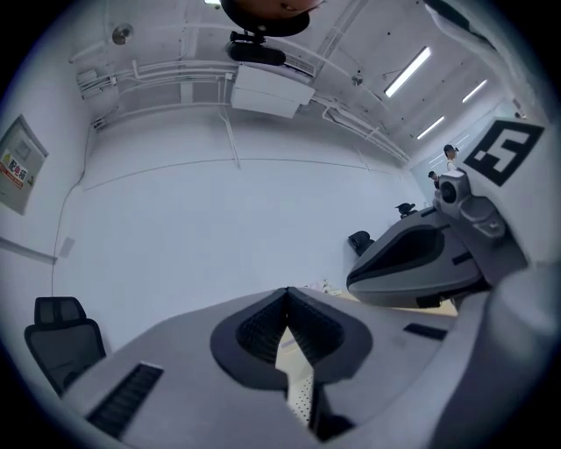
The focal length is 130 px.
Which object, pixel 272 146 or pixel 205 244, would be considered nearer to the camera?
pixel 205 244

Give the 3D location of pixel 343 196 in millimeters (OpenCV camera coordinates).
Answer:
(765, -343, 1548)

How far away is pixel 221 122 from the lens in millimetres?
1227

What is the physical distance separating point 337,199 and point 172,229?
1608 millimetres

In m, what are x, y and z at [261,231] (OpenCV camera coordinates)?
(-0.156, 0.053, 1.006)

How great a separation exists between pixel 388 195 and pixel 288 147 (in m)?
2.221

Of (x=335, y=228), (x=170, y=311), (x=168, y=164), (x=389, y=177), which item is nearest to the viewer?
(x=170, y=311)

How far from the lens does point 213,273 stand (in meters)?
0.772

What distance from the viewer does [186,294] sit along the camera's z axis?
0.657 m

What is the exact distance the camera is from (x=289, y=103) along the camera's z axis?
1281mm

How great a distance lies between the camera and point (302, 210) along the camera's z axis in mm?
1226

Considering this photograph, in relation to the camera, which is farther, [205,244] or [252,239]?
[252,239]

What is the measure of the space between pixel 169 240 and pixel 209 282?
0.385 metres

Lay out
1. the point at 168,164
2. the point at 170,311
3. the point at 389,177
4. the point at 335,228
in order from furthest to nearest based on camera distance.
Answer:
the point at 389,177 > the point at 335,228 > the point at 168,164 > the point at 170,311

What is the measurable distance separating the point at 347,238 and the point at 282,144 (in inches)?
52.29

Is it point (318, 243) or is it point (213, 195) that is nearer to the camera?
point (213, 195)

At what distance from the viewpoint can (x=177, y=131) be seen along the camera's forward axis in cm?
97.7

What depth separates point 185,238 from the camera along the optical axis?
0.767 meters

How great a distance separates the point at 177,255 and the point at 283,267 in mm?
744

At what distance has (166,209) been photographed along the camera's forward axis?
0.767m

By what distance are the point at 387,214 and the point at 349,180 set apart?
981mm

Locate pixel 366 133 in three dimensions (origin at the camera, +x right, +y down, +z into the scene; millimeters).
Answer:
(1648, -1762, 2012)

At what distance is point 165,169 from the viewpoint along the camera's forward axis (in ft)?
2.745
